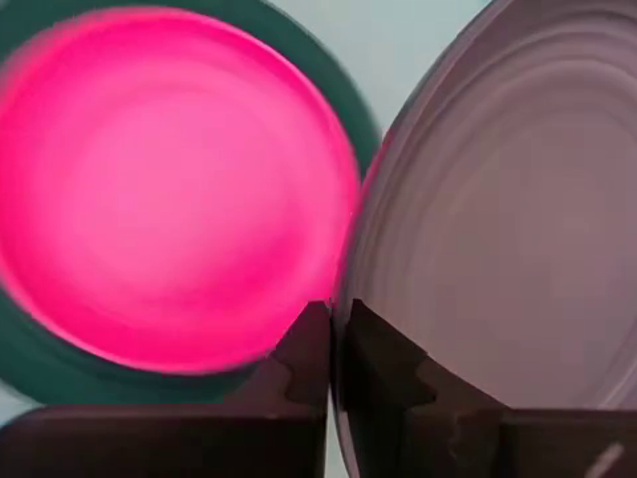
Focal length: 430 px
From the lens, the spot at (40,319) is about 18.5 centimeters away.
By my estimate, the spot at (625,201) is 15.1 centimeters from the camera.
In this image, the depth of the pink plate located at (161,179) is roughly 23.0 centimeters.
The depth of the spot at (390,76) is 33.4 centimeters.
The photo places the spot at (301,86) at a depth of 26.0 centimeters.
